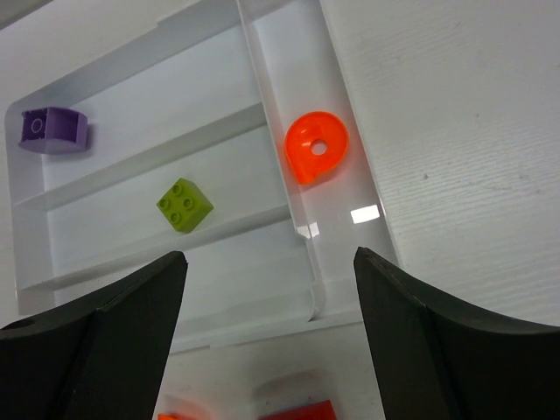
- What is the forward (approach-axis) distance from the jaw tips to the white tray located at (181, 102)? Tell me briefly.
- Around 0.198 m to go.
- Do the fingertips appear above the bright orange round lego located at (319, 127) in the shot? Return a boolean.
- False.
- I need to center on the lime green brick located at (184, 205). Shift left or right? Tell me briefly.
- Left, no doubt.
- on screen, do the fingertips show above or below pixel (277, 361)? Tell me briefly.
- The fingertips appear above pixel (277, 361) in the image.
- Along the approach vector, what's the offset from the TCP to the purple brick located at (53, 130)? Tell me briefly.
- Around 0.173 m to go.
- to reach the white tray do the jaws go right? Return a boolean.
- false
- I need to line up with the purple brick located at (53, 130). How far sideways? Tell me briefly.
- 0.198 m left.
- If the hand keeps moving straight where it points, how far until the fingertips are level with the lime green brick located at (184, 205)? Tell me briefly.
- 0.099 m forward.
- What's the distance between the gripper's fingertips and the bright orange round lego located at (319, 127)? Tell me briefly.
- Looks like 0.137 m.
